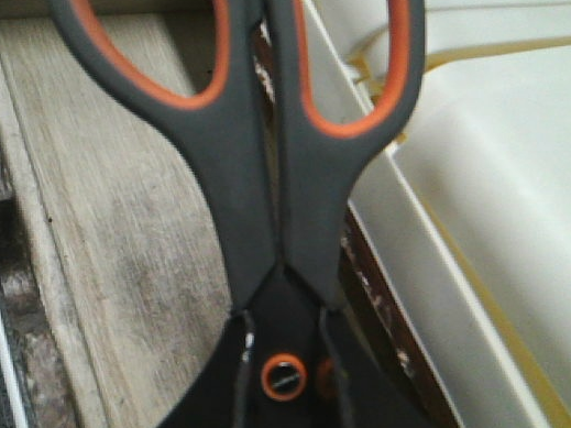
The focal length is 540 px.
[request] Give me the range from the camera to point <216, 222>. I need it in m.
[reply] approx. 0.111 metres
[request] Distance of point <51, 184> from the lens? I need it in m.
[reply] approx. 0.235 metres
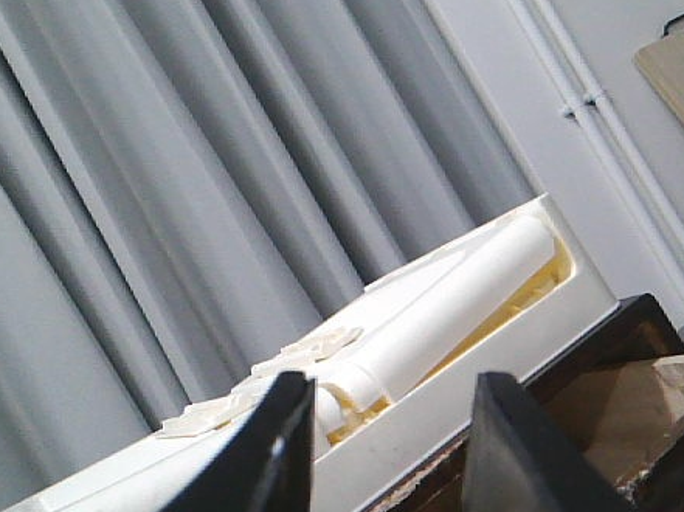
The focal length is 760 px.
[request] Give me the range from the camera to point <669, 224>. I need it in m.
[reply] approx. 1.100 metres
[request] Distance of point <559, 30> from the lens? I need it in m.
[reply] approx. 1.081 metres
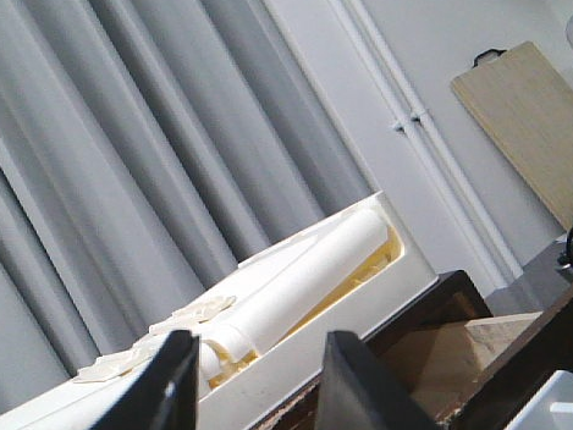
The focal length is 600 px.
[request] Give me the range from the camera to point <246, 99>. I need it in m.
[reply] approx. 1.019 metres
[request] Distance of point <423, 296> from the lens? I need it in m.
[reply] approx. 0.401 metres
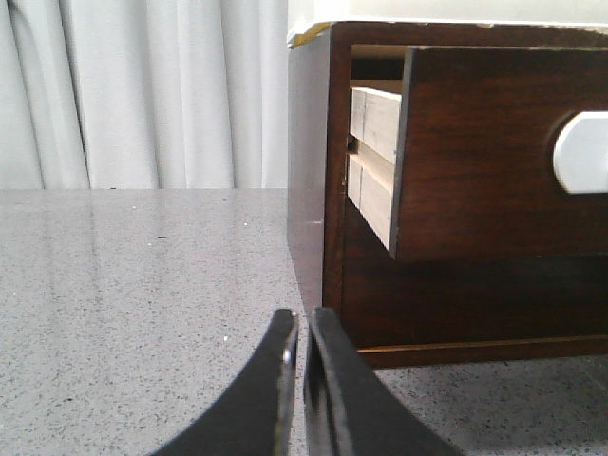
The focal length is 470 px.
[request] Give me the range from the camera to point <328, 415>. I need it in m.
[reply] approx. 0.078 metres
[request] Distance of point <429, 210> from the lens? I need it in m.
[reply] approx. 0.176 metres
